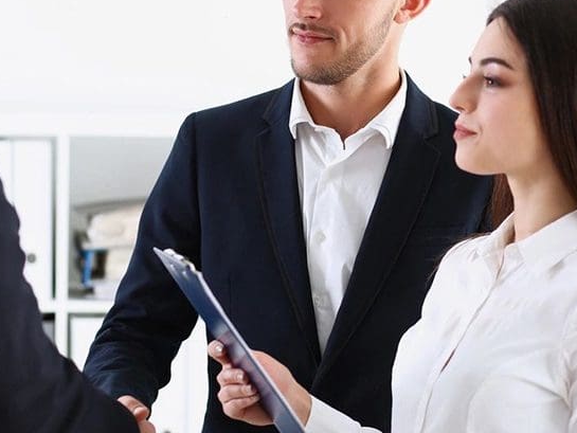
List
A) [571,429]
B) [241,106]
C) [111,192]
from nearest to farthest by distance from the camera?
[571,429]
[241,106]
[111,192]

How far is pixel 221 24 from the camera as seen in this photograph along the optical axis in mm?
3518

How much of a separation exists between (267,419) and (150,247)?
407 mm

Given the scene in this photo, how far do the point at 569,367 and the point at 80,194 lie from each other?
2.31m

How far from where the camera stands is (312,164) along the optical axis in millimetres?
1939

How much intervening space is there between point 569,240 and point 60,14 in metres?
2.40

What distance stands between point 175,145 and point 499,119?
0.74 meters

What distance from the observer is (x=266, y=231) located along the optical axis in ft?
6.10

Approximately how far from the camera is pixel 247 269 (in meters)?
1.85

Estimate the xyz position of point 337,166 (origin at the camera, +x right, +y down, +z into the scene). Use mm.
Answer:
(79, -81, 1908)

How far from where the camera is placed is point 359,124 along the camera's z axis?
1.95m

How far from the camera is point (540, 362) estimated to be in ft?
4.33

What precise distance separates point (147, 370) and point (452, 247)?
0.54 meters

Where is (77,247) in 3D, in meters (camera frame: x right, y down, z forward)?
(-0.57, 0.08, 3.20)

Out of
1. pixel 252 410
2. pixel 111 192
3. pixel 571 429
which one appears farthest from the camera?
pixel 111 192

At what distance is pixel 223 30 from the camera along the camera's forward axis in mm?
3515

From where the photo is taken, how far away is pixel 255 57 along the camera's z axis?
3515mm

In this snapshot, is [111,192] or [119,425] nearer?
[119,425]

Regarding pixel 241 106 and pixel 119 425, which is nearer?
pixel 119 425

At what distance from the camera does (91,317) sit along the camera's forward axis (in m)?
3.11

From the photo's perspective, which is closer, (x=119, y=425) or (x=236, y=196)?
(x=119, y=425)

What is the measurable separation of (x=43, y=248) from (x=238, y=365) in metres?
1.63

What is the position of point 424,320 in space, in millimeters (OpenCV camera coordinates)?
(186, 142, 1609)
